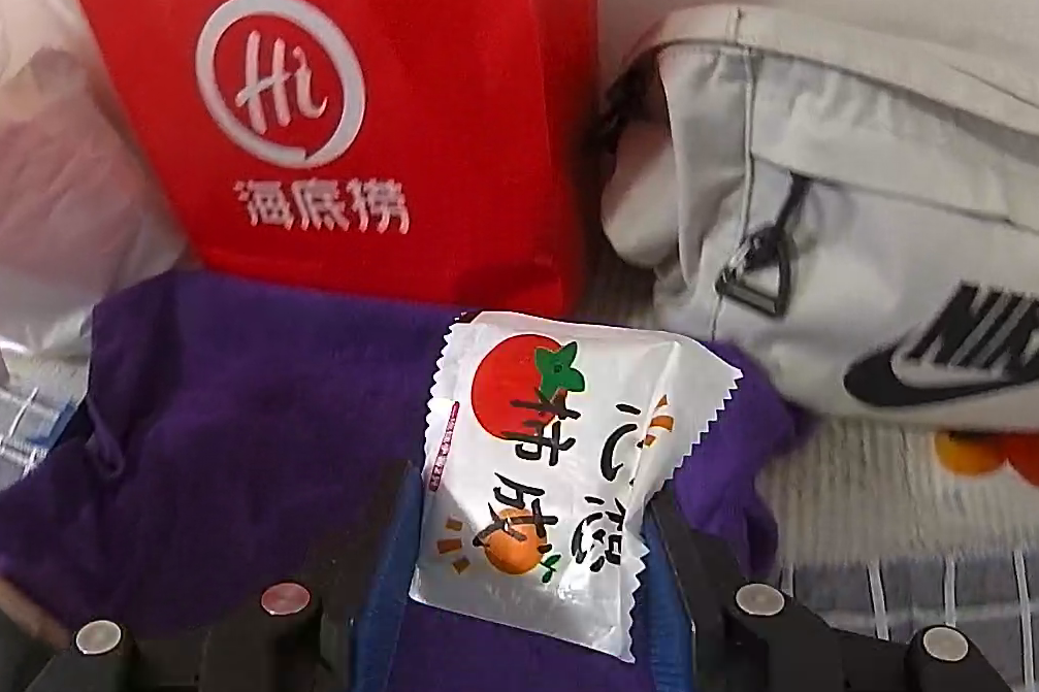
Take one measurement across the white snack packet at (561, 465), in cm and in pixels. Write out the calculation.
Physical size ≈ 5.9 cm
Edge pixels: (515, 626), (601, 326)
Size in pixels = √((601 - 515)² + (626 - 326)²) = 312 px
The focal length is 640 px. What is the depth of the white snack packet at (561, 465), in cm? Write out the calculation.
Depth = focal length × physical size / size in pixels = 640 × 5.9 / 312 = 12.1 cm
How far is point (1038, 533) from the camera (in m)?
0.22
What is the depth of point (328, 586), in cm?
7.8
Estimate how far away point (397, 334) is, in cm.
31.2
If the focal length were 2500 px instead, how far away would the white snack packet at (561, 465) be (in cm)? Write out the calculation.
Depth = focal length × physical size / size in pixels = 2500 × 5.9 / 312 = 47.3 cm
